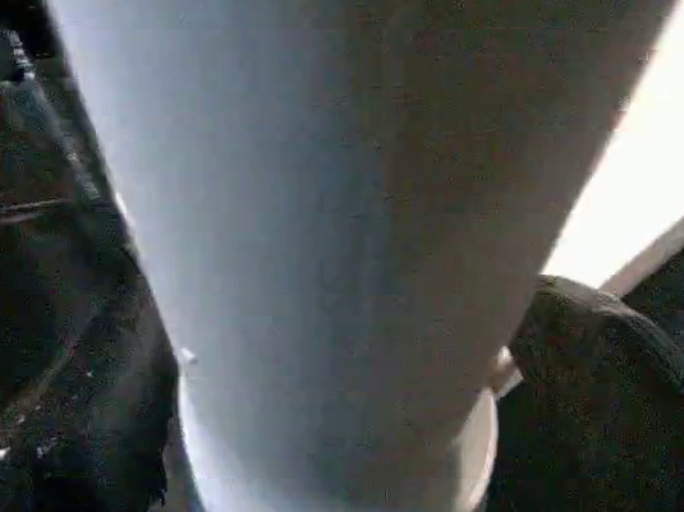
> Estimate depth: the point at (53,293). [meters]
0.159 meters
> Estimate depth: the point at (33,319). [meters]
0.153 meters
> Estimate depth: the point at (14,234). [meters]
0.173 meters
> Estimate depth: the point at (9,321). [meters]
0.152 meters
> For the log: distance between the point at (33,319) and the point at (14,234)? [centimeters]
3.9 centimeters
